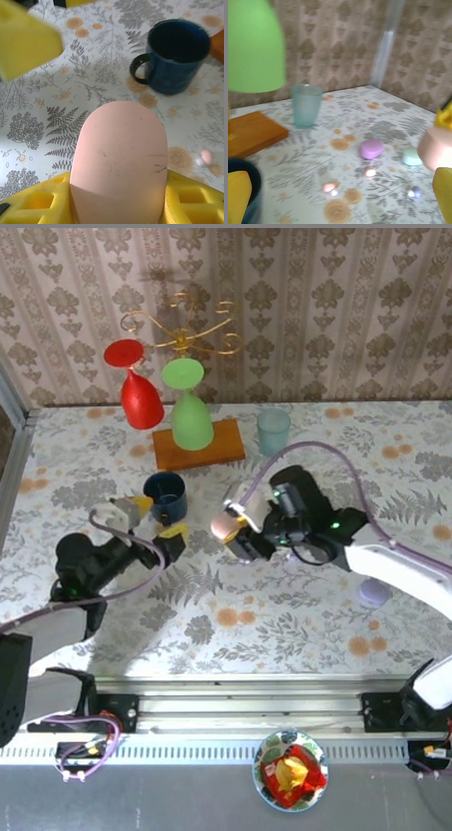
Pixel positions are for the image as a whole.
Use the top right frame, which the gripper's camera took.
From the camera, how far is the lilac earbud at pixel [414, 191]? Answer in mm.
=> The lilac earbud at pixel [414, 191] sits 326 mm from the camera.
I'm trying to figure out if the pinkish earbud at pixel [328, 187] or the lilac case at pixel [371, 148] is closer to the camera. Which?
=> Of the pinkish earbud at pixel [328, 187] and the lilac case at pixel [371, 148], the one in front from the camera's view is the pinkish earbud.
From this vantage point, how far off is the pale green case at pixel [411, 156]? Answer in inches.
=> In camera coordinates, the pale green case at pixel [411, 156] has a depth of 15.7 in.
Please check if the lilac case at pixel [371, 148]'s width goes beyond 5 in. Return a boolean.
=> false
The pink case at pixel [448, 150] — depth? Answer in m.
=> The estimated depth of the pink case at pixel [448, 150] from the camera is 0.127 m.
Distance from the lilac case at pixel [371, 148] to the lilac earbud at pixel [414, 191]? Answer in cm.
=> The lilac earbud at pixel [414, 191] and the lilac case at pixel [371, 148] sit about 11.6 cm from each other.
